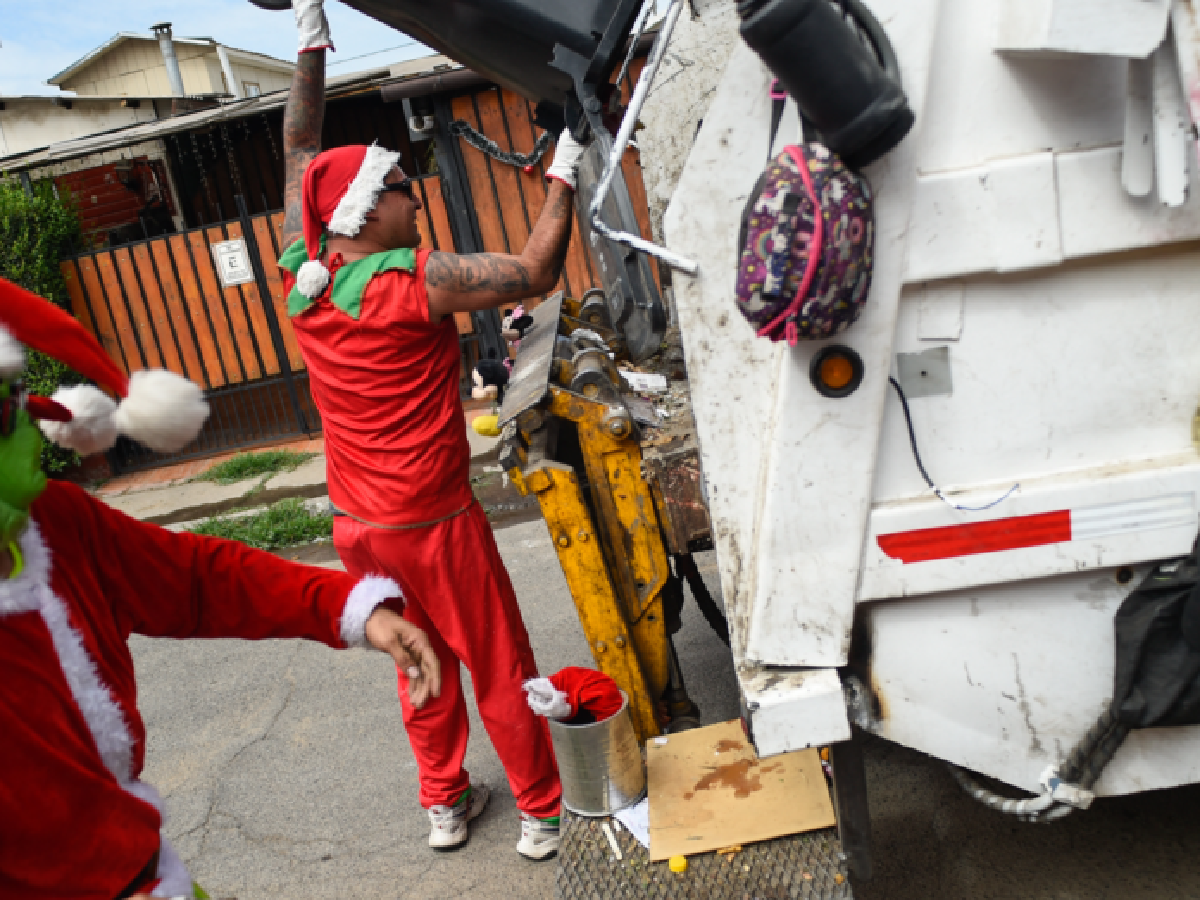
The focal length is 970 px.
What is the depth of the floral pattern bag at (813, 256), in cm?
146.2
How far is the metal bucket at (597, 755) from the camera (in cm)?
230.3
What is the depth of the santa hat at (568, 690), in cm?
244.9
